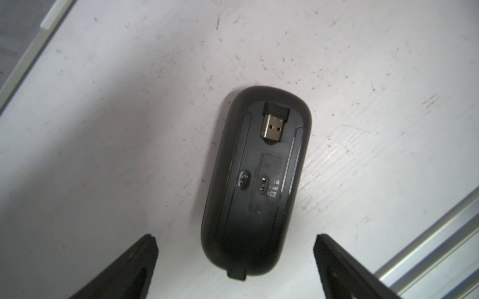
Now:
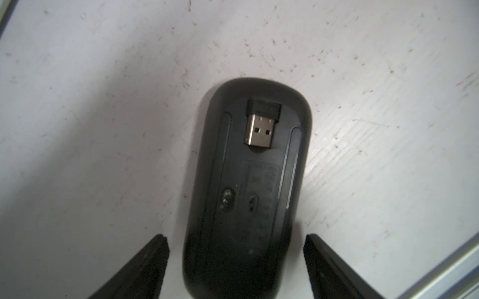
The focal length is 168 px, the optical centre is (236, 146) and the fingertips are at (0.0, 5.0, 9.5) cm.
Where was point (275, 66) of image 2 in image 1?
[283, 78]
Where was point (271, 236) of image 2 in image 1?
[277, 211]
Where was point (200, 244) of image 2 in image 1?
[221, 214]
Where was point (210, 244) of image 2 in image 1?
[229, 214]
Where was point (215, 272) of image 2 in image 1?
[231, 237]
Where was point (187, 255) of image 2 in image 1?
[208, 224]
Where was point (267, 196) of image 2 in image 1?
[275, 179]
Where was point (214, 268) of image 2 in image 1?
[231, 234]
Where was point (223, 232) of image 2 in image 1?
[240, 205]
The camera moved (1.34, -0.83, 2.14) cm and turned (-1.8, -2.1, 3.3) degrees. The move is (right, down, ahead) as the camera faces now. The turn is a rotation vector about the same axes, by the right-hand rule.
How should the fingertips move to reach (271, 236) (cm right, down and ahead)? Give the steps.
Same point in image 1: (277, 211)
Lens distortion: small
Corrected for the turn = (277, 211) rotated by (1.8, 2.1, -3.3) degrees = (287, 203)
Disparity in y = 203 - 236 = -33 px
Pixels from centre = 203 - 146 = 57 px
Depth = (focal length * move down - pixels from centre * move ahead) / disparity = (168 * (-0.83) - 57 * 2.14) / (-33) = (-139.44 - 121.98) / (-33) = -261.42 / (-33) = 7.9 cm
Right of the camera: about 1.6 cm
Down from the camera: about 4.0 cm
From the fingertips = (right, down, depth) - fingertips = (1.6, 4.0, 7.9) - (0.0, 5.0, 9.5) = (1.6, -1.0, -1.6) cm
Between the fingers? maybe
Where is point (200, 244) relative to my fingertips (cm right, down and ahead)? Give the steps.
Same point in image 1: (221, 214)
Lens distortion: small
Corrected for the turn = (221, 214) rotated by (1.8, 2.1, -3.3) degrees = (231, 208)
Disparity in y = 208 - 244 = -36 px
Pixels from centre = 208 - 146 = 62 px
Depth = (focal length * move down - pixels from centre * move ahead) / disparity = (168 * (-0.83) - 62 * 2.14) / (-36) = (-139.44 - 132.68) / (-36) = -272.12 / (-36) = 7.6 cm
Right of the camera: about -1.6 cm
Down from the camera: about 4.1 cm
From the fingertips = (right, down, depth) - fingertips = (-1.6, 4.1, 7.6) - (0.0, 5.0, 9.5) = (-1.6, -0.9, -1.9) cm
Between the fingers? maybe
